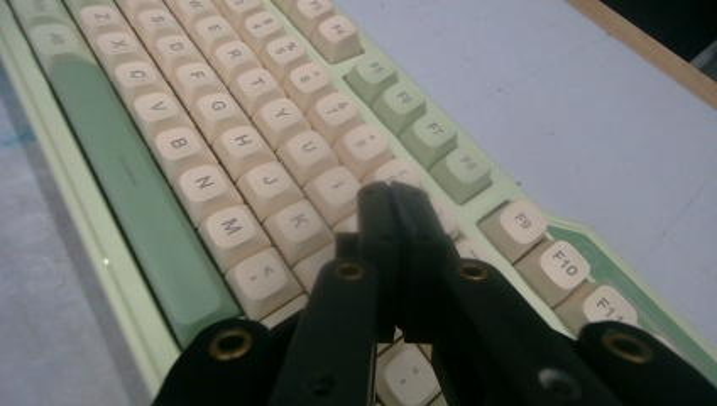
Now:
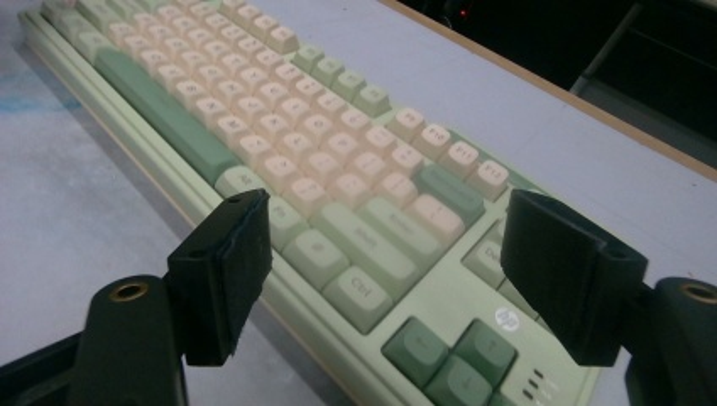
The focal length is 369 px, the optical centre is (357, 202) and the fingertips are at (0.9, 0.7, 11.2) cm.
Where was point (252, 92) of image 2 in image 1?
[275, 150]
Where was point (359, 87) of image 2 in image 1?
[445, 147]
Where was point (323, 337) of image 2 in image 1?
out of view
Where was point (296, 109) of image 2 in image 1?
[339, 188]
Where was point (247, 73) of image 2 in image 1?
[272, 110]
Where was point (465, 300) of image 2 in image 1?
out of view
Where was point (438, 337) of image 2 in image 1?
out of view
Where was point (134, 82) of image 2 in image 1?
[90, 125]
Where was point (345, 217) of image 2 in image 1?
out of view
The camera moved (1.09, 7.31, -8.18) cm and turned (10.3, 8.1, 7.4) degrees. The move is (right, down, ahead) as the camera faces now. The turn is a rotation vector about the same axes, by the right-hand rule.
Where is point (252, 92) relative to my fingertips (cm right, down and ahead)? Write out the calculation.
Match in image 1: (275, 150)
Lens distortion: small
Corrected for the turn = (275, 150) rotated by (-10.3, -8.1, -7.4) degrees = (217, 231)
Disparity in y = 231 − 92 = 139 px
Pixels from centre = 231 − 202 = 29 px
Depth = (focal length × move down − pixels from centre × move ahead) / disparity = (369 × 7.31 − 29 × (-8.18)) / 139 = (2697.39 − (-237.22)) / 139 = 2934.61 / 139 = 21.1 cm
Right of the camera = (x − centre x) × depth / focal length = (252 − 357) × 21.1 / 369 = -6.0 cm
Down from the camera = (y − centre y) × depth / focal length = (92 − 202) × 21.1 / 369 = -6.3 cm
Offset = (right, down, depth) − fingertips = (-6.0, -6.3, 21.1) − (0.9, 0.7, 11.2) = (-6.9, -7.0, 9.9) cm
Between the fingers? no
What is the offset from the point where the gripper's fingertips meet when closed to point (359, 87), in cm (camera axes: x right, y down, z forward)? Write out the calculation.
Match in image 1: (445, 147)
Lens distortion: small
Corrected for the turn = (445, 147) rotated by (-10.3, -8.1, -7.4) degrees = (387, 207)
Disparity in y = 207 − 87 = 120 px
Pixels from centre = 207 − 202 = 5 px
Depth = (focal length × move down − pixels from centre × move ahead) / disparity = (369 × 7.31 − 5 × (-8.18)) / 120 = (2697.39 − (-40.9)) / 120 = 2738.29 / 120 = 22.8 cm
Right of the camera = (x − centre x) × depth / focal length = (359 − 357) × 22.8 / 369 = 0.1 cm
Down from the camera = (y − centre y) × depth / focal length = (87 − 202) × 22.8 / 369 = -7.1 cm
Offset = (right, down, depth) − fingertips = (0.1, -7.1, 22.8) − (0.9, 0.7, 11.2) = (-0.8, -7.8, 11.6) cm
Between the fingers? no
